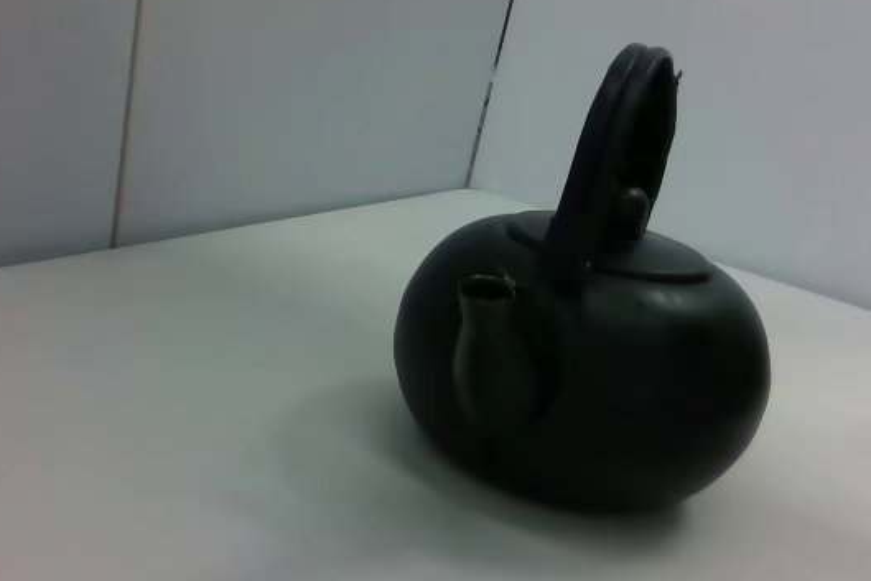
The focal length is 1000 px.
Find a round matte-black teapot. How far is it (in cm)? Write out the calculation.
Pixel: (582, 384)
Endpoints: (514, 214), (750, 438)
Size in pixels = sqrt((750 - 514)^2 + (438 - 214)^2) = 325 px
Actual size ≈ 11.4 cm
Depth = focal length * actual size / size in pixels = 1000 * 11.4 / 325 = 35.1 cm
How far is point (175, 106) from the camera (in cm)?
54.3
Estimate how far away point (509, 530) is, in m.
0.339
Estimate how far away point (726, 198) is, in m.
0.757
